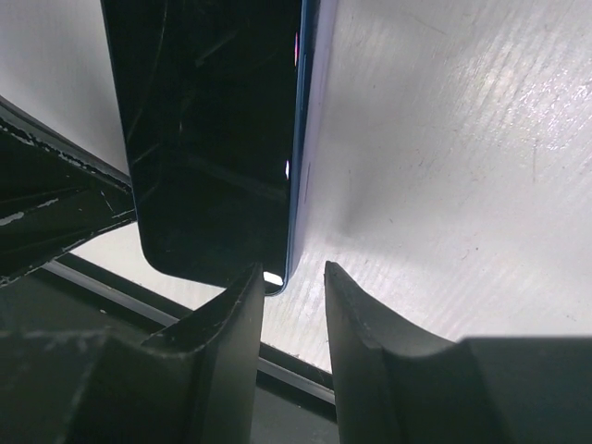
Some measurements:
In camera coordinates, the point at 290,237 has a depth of one hundred fifty-five millimetres.
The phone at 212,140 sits one hundred thirty-eight millimetres from the camera.
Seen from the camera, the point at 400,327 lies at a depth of seventy-nine millimetres.
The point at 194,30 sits one hundred sixteen millimetres from the camera.
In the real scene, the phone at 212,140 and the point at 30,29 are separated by ninety-eight millimetres, point to point.
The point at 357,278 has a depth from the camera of one hundred seventy millimetres.
